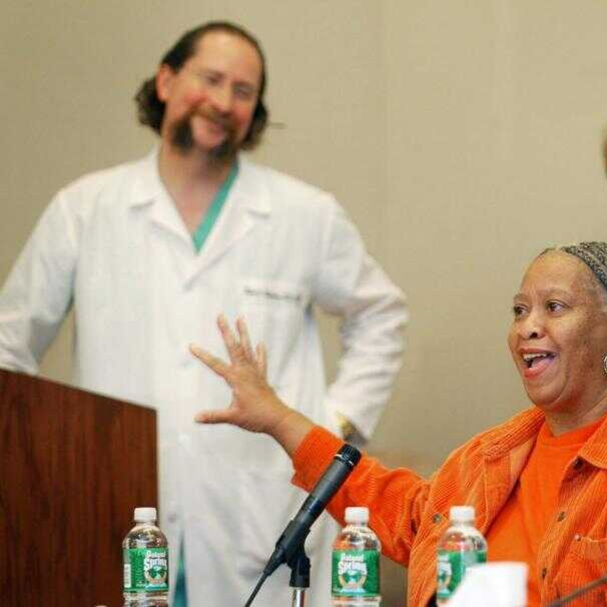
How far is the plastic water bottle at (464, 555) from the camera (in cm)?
480.5
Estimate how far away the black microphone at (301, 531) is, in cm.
532.4
